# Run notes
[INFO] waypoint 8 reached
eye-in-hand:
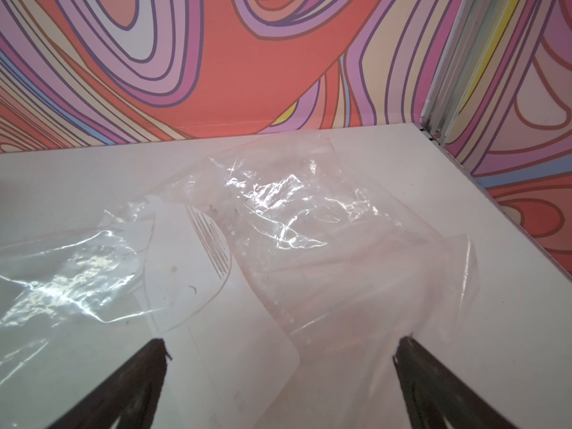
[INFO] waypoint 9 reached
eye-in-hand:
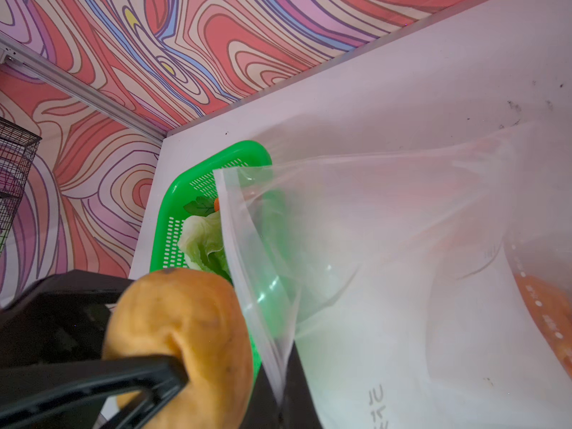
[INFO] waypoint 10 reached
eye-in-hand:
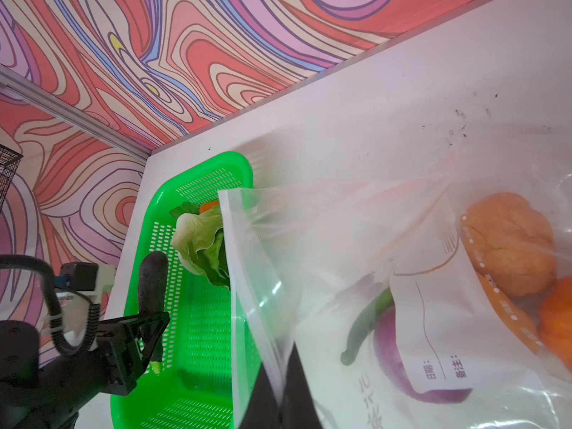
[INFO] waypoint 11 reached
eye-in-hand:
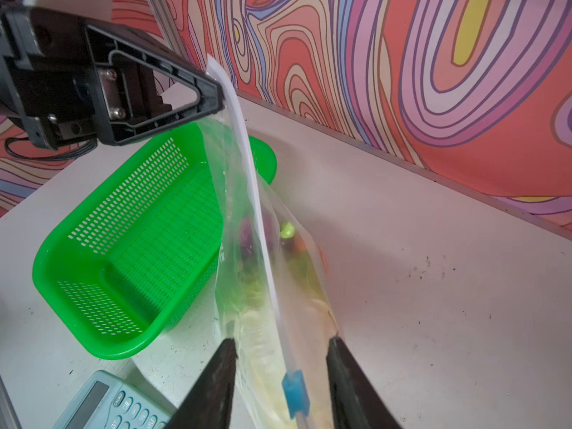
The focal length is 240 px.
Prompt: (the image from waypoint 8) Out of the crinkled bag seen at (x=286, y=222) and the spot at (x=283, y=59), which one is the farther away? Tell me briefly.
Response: The spot at (x=283, y=59).

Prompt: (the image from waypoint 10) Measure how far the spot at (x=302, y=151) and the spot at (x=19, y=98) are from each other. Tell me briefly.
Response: Approximately 723 millimetres.

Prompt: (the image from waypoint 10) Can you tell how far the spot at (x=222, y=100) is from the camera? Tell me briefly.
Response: Approximately 587 millimetres.

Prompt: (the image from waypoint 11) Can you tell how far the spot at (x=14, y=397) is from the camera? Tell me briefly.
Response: Estimated at 360 millimetres.

